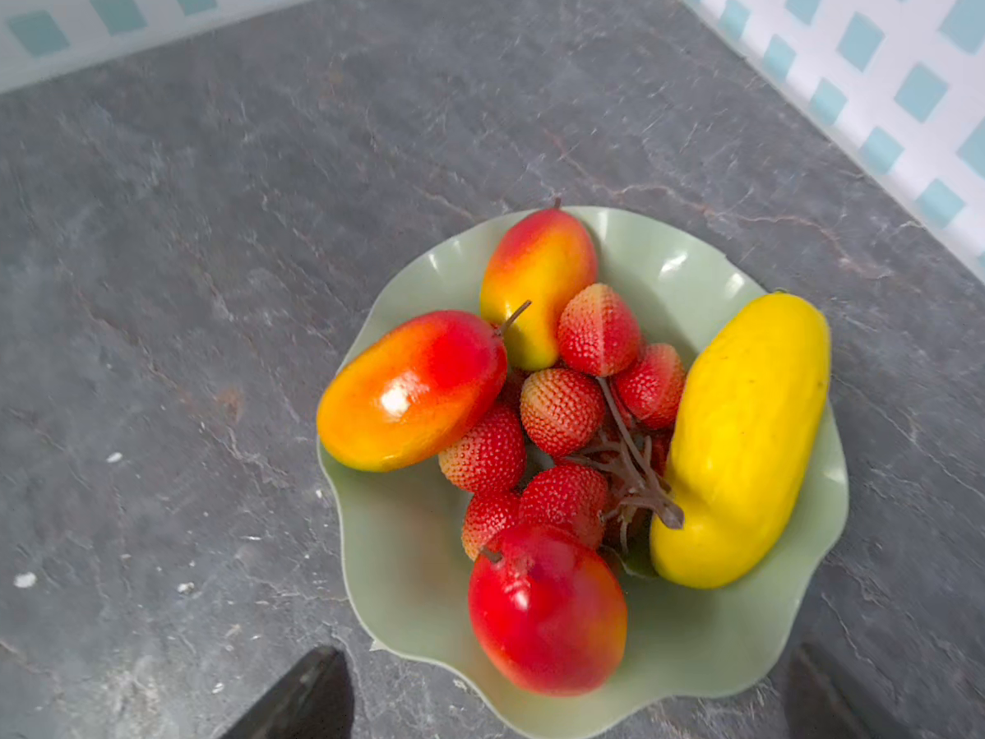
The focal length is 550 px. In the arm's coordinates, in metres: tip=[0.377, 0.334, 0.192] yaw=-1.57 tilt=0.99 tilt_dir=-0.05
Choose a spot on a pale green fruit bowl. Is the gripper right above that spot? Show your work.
Pale green fruit bowl: pixel (708, 640)
Going straight down, the gripper lands at: (536, 696)
Gap right in the picture ≈ 0.071 m
Gap up in the picture ≈ 0.018 m
Picture right, in the arm's axes = (cos(yaw), sin(yaw)) = (cos(-1.57), sin(-1.57)) = (0.001, -1.000)
Picture up, in the arm's axes = (-sin(yaw), cos(yaw)) = (1.000, 0.001)
Move = gap right × picture right + gap up × picture up = 0.071 × (0.001, -1.000) + 0.018 × (1.000, 0.001) = (0.018, -0.071) m
Target = tip + move = (0.377, 0.334) + (0.018, -0.071) = (0.395, 0.263) m
Distance to move = √(0.018² + (-0.071)²) = 0.073 m
Lined up (within 0.02 m)? 0.073 ≥ 0.02, so no
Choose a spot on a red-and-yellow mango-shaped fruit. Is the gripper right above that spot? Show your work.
Red-and-yellow mango-shaped fruit: pixel (418, 386)
Going straight down, the gripper lands at: (536, 696)
Gap right in the picture ≈ -0.046 m
Gap up in the picture ≈ 0.093 m
Picture right, in the arm's axes = (cos(yaw), sin(yaw)) = (cos(-1.57), sin(-1.57)) = (0.001, -1.000)
Picture up, in the arm's axes = (-sin(yaw), cos(yaw)) = (1.000, 0.001)
Move = gap right × picture right + gap up × picture up = -0.046 × (0.001, -1.000) + 0.093 × (1.000, 0.001) = (0.093, 0.046) m
Target = tip + move = (0.377, 0.334) + (0.093, 0.046) = (0.470, 0.380) m
Distance to move = √(0.093² + 0.046²) = 0.104 m
Lined up (within 0.02 m)? 0.104 ≥ 0.02, so no
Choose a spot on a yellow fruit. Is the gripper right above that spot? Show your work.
Yellow fruit: pixel (752, 407)
Going straight down, the gripper lands at: (536, 696)
Gap right in the picture ≈ 0.082 m
Gap up in the picture ≈ 0.091 m
Picture right, in the arm's axes = (cos(yaw), sin(yaw)) = (cos(-1.57), sin(-1.57)) = (0.001, -1.000)
Picture up, in the arm's axes = (-sin(yaw), cos(yaw)) = (1.000, 0.001)
Move = gap right × picture right + gap up × picture up = 0.082 × (0.001, -1.000) + 0.091 × (1.000, 0.001) = (0.091, -0.082) m
Target = tip + move = (0.377, 0.334) + (0.091, -0.082) = (0.468, 0.252) m
Distance to move = √(0.091² + (-0.082)²) = 0.122 m
Lined up (within 0.02 m)? 0.122 ≥ 0.02, so no
